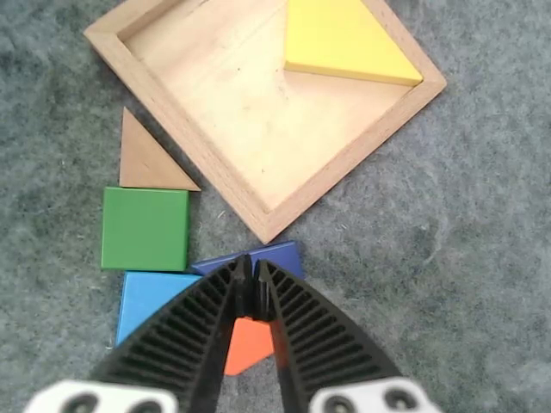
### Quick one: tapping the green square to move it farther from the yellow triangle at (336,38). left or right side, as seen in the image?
Right.

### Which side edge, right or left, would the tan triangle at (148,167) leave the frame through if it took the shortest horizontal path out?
Left.

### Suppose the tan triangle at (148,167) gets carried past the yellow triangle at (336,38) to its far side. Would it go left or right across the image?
Right.

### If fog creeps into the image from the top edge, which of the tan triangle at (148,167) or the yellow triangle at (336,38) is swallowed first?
The yellow triangle.

